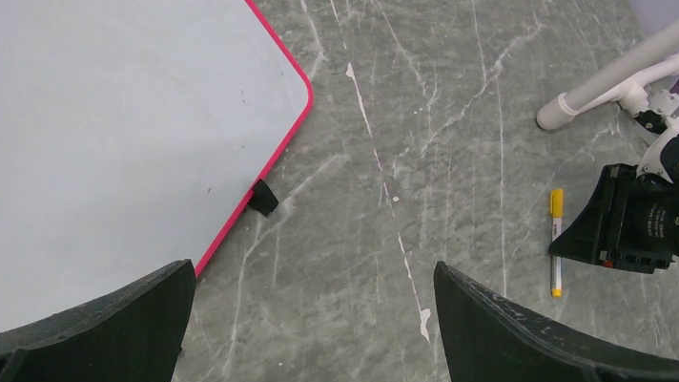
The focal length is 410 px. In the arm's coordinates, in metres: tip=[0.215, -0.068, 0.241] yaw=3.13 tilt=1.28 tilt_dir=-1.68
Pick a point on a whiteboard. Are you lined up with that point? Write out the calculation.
Whiteboard: at (118, 101)
Going straight down, the gripper lands at: (238, 336)
Error right in the image ≈ -0.110 m
Error up in the image ≈ 0.148 m
Image right, in the arm's axes = (cos(yaw), sin(yaw)) = (cos(3.13), sin(3.13)) = (-1.000, 0.012)
Image up, in the arm's axes = (-sin(yaw), cos(yaw)) = (-0.012, -1.000)
Move = error right * image right + error up * image up = -0.110 * (-1.000, 0.012) + 0.148 * (-0.012, -1.000) = (0.108, -0.149) m
Goal = tip + move = (0.215, -0.068) + (0.108, -0.149) = (0.323, -0.217) m
Distance to move = sqrt(0.108^2 + (-0.149)^2) = 0.184 m
Lined up (within 0.02 m)? 0.184 >= 0.02, so no
